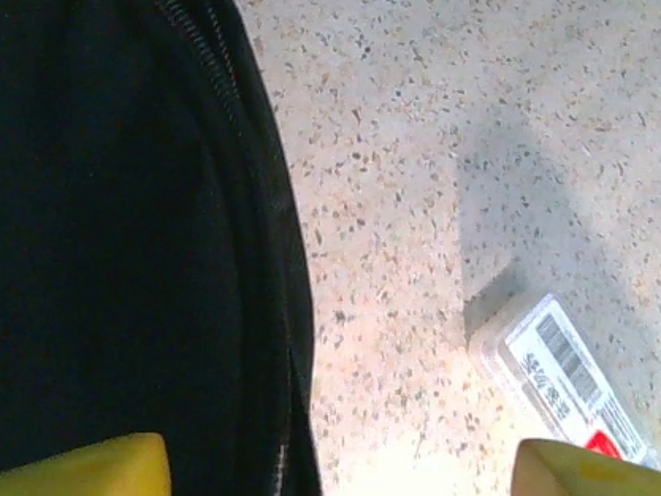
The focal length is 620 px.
dist the surface at (x=465, y=477) to the surface at (x=336, y=0) (inches):
7.2
speckled table pixel:
(x=490, y=103)
